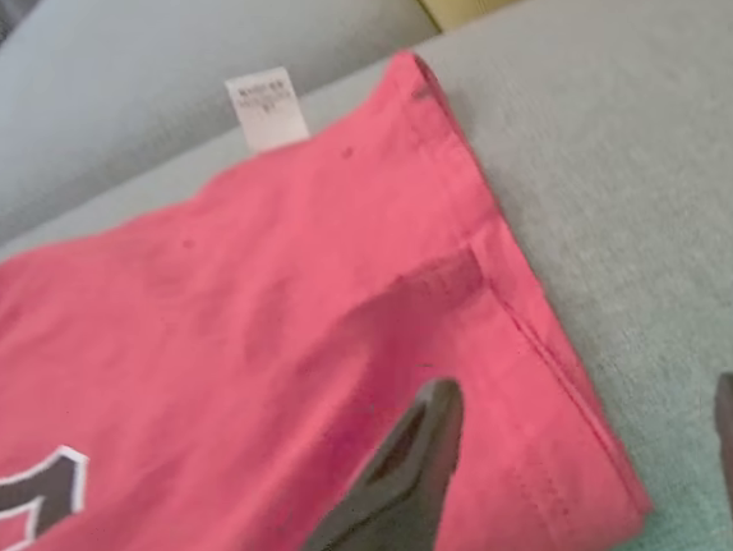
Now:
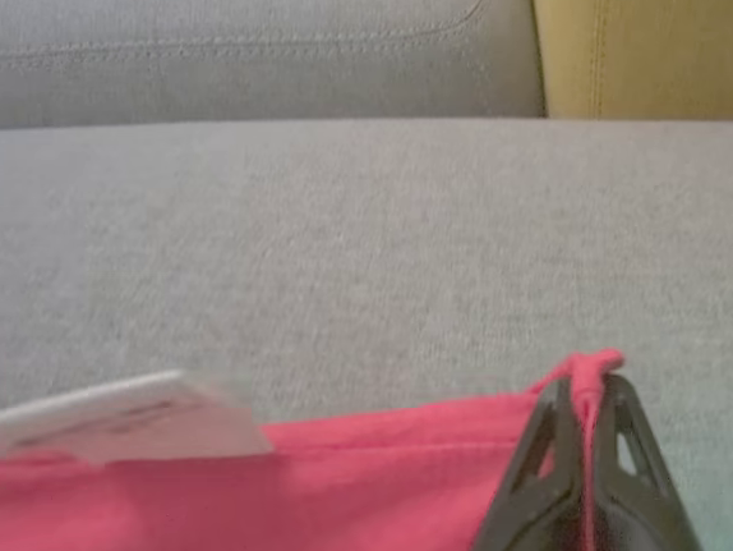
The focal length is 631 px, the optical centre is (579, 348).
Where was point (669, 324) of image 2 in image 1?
[553, 53]
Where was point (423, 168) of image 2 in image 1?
[376, 71]
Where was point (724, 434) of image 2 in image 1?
[599, 77]
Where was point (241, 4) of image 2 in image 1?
[212, 77]
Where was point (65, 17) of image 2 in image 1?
[94, 141]
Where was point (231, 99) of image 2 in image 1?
hidden
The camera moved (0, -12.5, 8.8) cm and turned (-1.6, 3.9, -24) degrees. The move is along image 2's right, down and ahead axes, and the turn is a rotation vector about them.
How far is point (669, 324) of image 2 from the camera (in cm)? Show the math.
Same point in image 1: (553, 53)
Lens distortion: small
Corrected for the turn = (553, 53) rotated by (1.6, -3.9, 24) degrees = (638, 38)
Parallax in y = 38 − 324 = -286 px
Pixels from centre = 38 − 348 = -310 px
Depth = (focal length × move down − pixels from centre × move ahead) ÷ parallax = (631 × (-12.5) − (-310) × 8.8) ÷ (-286) = (-7887.5 − (-2728)) ÷ (-286) = -5159.5 ÷ (-286) = 18.0 cm
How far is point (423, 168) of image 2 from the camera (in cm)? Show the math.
Same point in image 1: (376, 71)
Lens distortion: small
Corrected for the turn = (376, 71) rotated by (1.6, -3.9, 24) degrees = (465, -25)
Parallax in y = -25 − 168 = -193 px
Pixels from centre = -25 − 348 = -373 px
Depth = (focal length × move down − pixels from centre × move ahead) ÷ parallax = (631 × (-12.5) − (-373) × 8.8) ÷ (-193) = (-7887.5 − (-3282.4)) ÷ (-193) = -4605.1 ÷ (-193) = 23.9 cm
